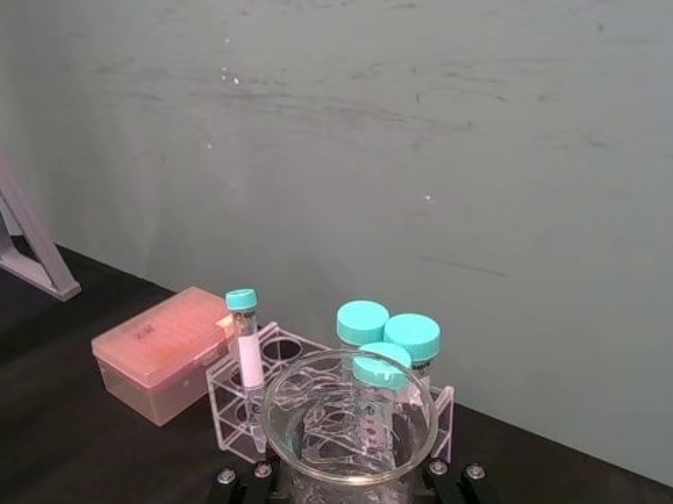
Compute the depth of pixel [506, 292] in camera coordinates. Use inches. Approximately 27.5 in.
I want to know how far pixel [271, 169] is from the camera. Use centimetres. 84.3 cm from the camera.
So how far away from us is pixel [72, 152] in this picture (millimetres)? Estimated at 1168 mm.
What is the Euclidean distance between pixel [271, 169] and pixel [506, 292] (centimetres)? That's roughly 39.7 cm.
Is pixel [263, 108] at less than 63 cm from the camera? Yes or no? No
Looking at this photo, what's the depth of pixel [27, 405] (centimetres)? That's 45.8 cm.
